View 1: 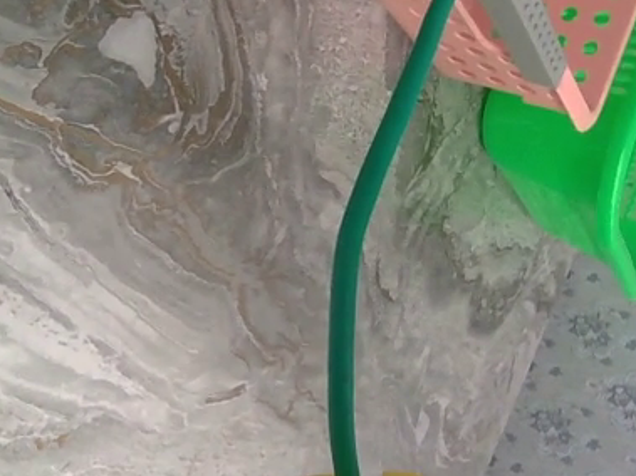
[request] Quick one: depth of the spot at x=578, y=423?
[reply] about 69.5 centimetres
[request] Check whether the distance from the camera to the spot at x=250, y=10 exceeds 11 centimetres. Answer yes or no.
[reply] yes
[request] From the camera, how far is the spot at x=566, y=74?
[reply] about 25.4 centimetres
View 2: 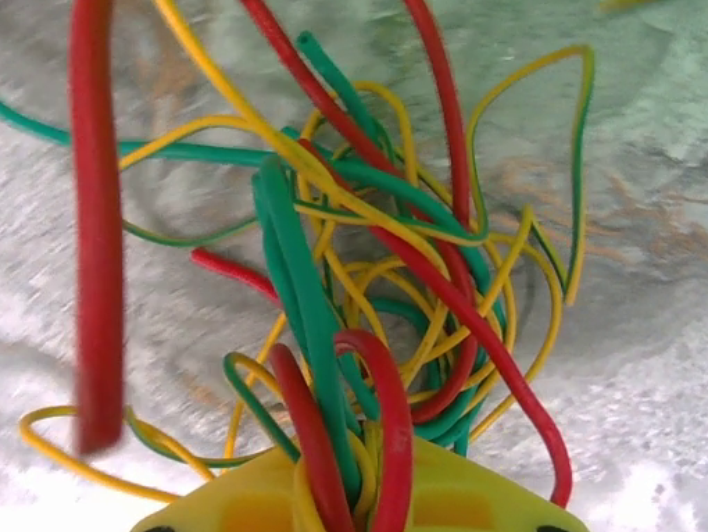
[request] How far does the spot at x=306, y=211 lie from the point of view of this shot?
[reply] about 10.9 centimetres
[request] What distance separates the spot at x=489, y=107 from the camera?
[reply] about 11.8 centimetres
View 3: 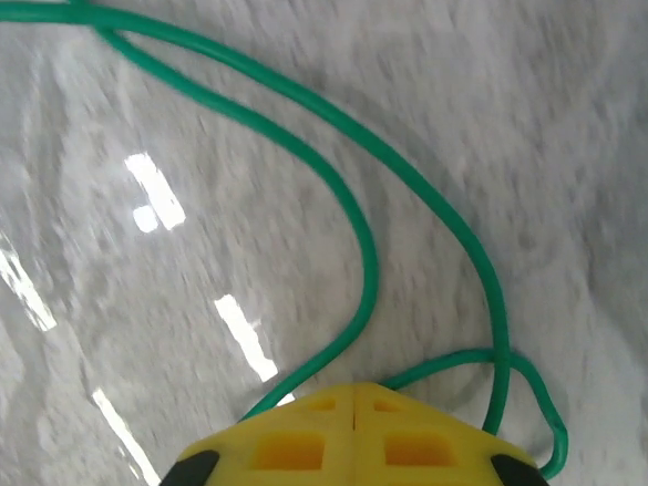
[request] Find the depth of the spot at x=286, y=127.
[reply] about 8.0 centimetres
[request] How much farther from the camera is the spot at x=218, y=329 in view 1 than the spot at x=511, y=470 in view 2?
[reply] 13.5 centimetres
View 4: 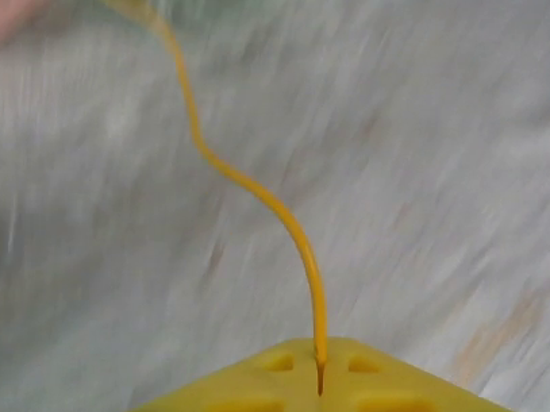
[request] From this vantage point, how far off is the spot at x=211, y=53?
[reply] about 28.5 centimetres
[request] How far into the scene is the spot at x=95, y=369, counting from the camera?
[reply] about 24.0 centimetres
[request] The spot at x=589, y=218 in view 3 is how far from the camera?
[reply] about 7.8 centimetres
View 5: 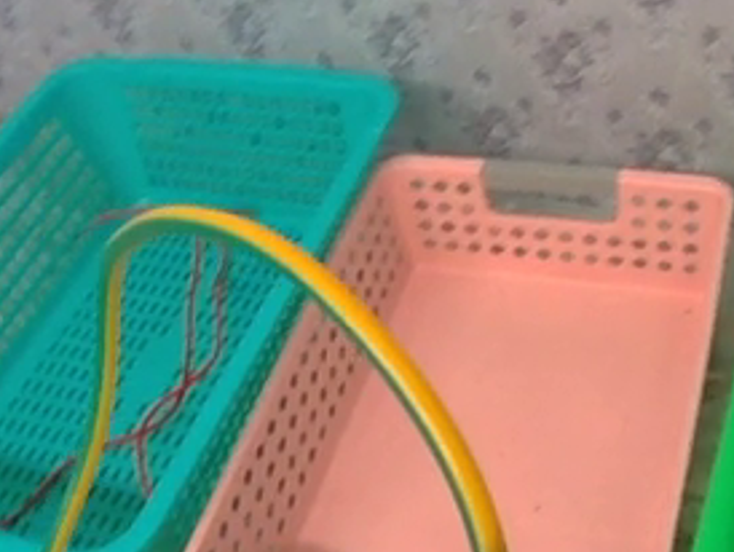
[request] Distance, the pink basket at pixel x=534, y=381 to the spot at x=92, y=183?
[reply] about 35.5 centimetres
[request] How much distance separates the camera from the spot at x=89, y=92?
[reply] about 73.9 centimetres
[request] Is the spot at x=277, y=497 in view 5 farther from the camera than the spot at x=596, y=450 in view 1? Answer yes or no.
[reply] no
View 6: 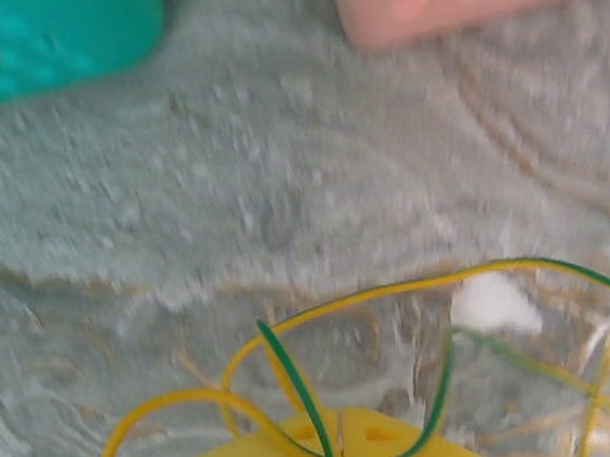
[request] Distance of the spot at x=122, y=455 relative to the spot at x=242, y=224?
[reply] about 6.5 centimetres
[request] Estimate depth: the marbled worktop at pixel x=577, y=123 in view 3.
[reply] about 7.3 centimetres
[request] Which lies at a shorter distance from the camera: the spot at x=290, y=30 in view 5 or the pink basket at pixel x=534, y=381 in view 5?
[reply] the pink basket at pixel x=534, y=381 in view 5
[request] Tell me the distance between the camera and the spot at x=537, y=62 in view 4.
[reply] about 26.4 centimetres
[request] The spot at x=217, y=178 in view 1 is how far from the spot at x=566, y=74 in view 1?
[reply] about 14.0 centimetres
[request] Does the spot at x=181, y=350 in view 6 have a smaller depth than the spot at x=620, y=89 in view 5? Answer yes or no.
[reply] yes
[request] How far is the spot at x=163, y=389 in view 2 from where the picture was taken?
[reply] about 12.1 centimetres
